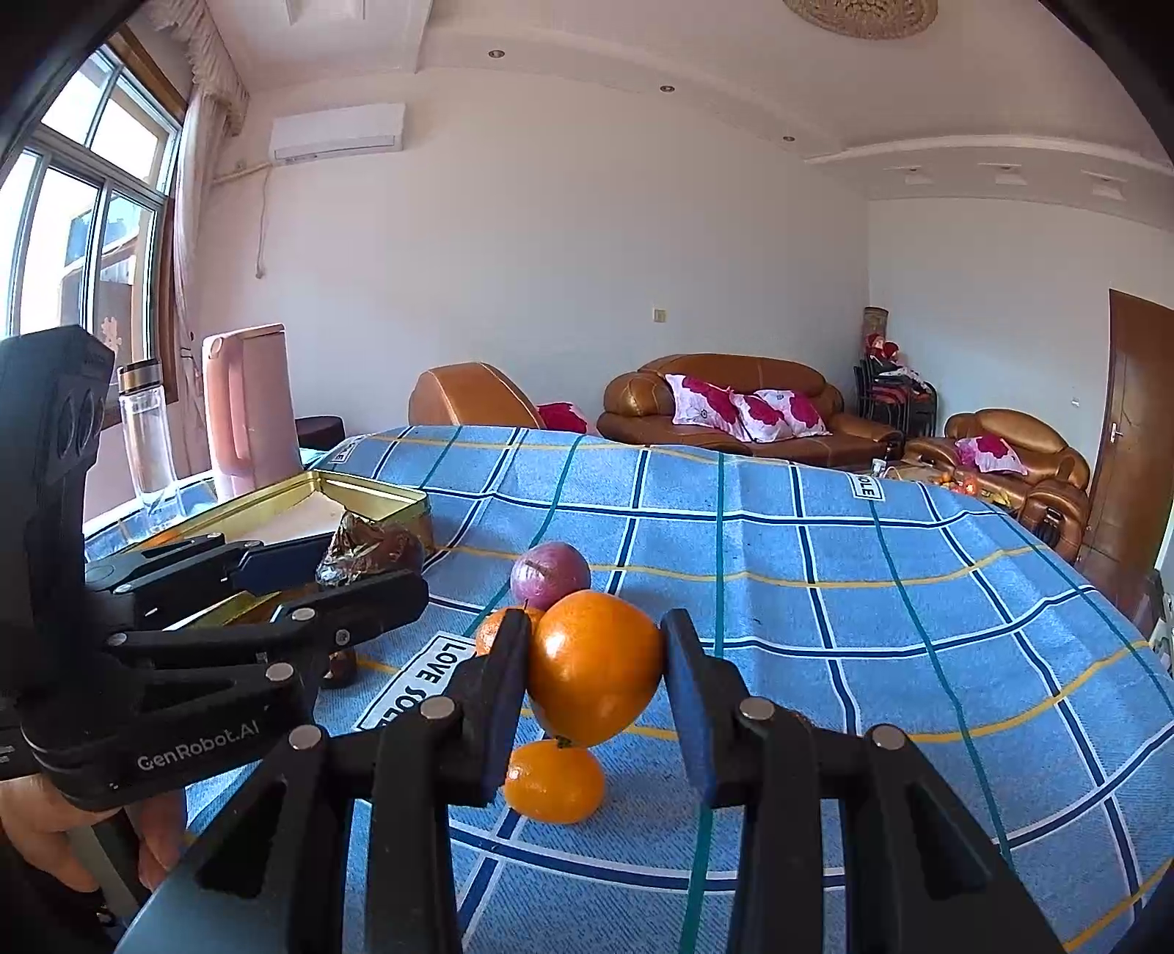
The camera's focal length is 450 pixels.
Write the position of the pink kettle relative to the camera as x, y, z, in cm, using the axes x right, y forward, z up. -40.9, 40.1, 15.7
